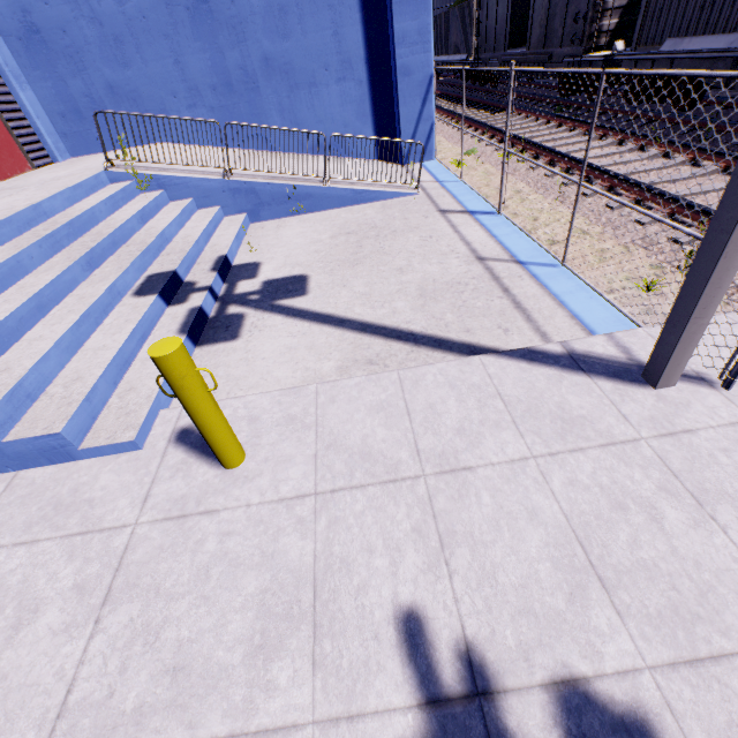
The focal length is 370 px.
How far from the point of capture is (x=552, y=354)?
3562mm

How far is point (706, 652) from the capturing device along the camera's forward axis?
5.89ft

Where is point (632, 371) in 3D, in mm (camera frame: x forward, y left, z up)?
(3252, -2322, -25)

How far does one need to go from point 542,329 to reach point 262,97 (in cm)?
1002

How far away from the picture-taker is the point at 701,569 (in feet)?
6.75

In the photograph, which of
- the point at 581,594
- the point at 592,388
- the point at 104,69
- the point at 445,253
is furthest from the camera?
the point at 104,69

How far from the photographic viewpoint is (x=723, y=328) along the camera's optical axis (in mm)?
3520

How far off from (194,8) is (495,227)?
8.92 metres

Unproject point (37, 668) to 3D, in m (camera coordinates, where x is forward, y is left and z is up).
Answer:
(2.13, 1.91, -1.73)

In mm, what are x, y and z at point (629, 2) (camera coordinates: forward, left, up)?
(11625, -8192, 11534)

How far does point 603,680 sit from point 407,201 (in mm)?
8194

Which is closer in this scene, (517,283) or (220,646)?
(220,646)

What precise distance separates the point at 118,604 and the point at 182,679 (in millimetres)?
702

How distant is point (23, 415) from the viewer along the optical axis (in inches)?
131

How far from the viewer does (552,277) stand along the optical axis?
4.84 metres

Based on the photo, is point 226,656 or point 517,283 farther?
point 517,283

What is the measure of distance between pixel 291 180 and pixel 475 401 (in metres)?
7.20

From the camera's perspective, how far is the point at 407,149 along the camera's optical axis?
410 inches

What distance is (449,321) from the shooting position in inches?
173

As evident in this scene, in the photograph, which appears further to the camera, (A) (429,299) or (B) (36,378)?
(A) (429,299)

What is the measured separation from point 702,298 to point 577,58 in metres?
15.2

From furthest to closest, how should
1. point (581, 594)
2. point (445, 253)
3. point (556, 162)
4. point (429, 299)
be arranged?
point (556, 162) > point (445, 253) > point (429, 299) > point (581, 594)

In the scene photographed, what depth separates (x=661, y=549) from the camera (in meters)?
2.16
